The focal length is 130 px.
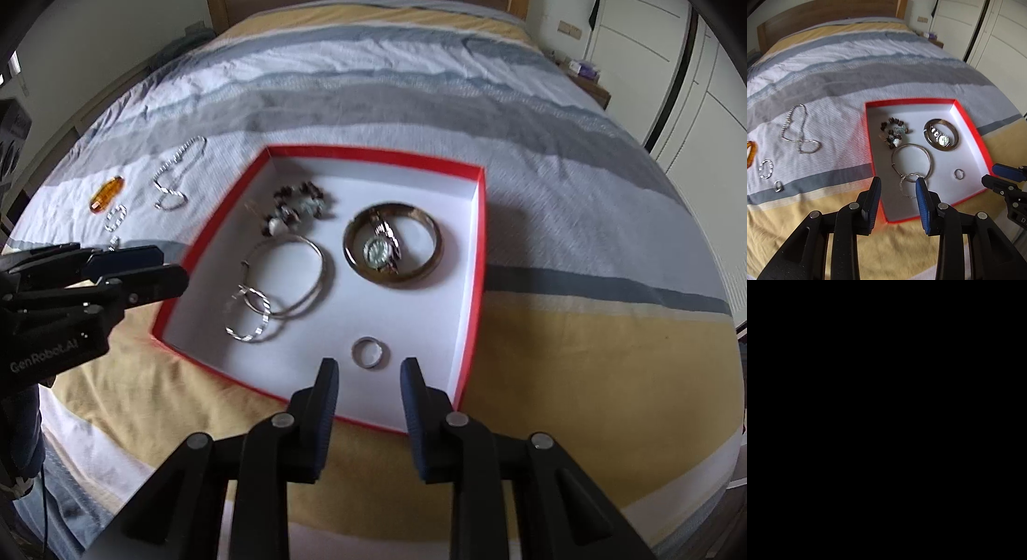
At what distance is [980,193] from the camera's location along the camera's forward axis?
180 millimetres

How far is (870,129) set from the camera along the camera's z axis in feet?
0.790

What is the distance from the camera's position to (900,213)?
0.554ft

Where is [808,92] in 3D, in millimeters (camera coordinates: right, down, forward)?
(-212, -130, 295)

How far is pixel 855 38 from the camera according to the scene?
668 mm

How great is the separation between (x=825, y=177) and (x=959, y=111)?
295mm

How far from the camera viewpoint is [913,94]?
0.310 metres

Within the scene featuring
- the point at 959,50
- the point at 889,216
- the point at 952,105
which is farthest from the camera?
the point at 959,50

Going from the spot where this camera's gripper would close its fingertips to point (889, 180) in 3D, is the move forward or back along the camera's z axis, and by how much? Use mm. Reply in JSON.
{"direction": "forward", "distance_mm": 68}

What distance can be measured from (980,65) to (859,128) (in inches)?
59.08

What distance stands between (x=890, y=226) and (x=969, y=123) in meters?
0.241

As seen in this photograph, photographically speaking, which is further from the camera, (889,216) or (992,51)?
(992,51)

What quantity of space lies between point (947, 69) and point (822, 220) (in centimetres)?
59.5

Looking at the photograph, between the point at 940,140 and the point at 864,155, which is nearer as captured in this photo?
the point at 864,155

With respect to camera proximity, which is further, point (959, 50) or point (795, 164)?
point (959, 50)

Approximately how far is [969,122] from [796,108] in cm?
39.4

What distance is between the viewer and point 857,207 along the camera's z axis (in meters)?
0.079

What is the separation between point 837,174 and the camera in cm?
18.8

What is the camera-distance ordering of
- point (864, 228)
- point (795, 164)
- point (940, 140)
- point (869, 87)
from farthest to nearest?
1. point (869, 87)
2. point (940, 140)
3. point (795, 164)
4. point (864, 228)

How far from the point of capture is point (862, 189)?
0.597 feet

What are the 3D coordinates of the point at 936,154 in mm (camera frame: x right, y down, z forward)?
(89, 26, 228)

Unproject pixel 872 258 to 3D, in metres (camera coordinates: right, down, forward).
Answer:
(-0.023, 0.155, 0.122)

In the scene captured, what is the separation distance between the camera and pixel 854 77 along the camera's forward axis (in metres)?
0.341

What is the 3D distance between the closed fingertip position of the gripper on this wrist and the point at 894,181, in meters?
0.071

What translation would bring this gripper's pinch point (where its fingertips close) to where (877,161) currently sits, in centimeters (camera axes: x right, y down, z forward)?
(-2.6, -0.7, 8.2)

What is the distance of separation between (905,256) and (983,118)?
368 mm

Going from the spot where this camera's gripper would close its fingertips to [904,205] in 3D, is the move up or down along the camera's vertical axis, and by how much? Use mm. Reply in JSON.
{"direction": "down", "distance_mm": 54}
